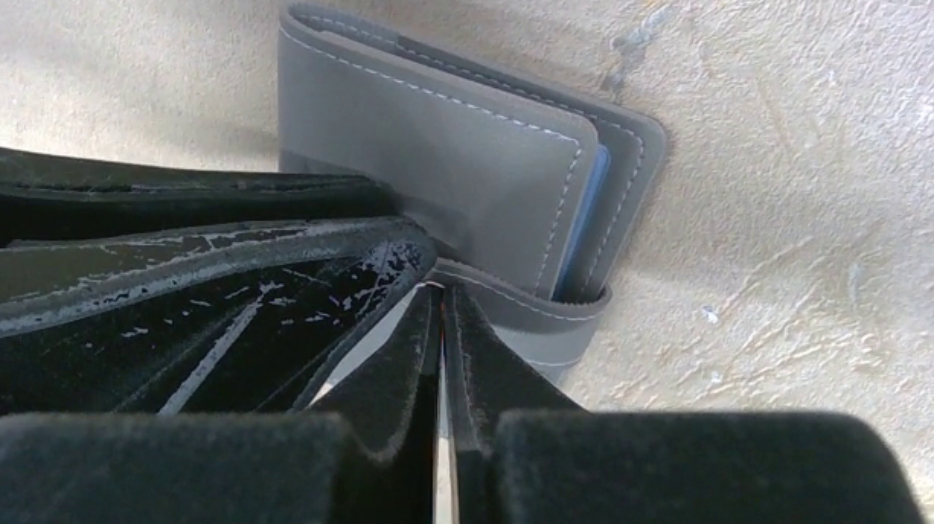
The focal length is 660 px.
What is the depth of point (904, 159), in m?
0.113
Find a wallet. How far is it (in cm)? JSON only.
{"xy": [515, 163], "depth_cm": 12.8}
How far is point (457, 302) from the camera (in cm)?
12.9
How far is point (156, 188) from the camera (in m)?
0.115
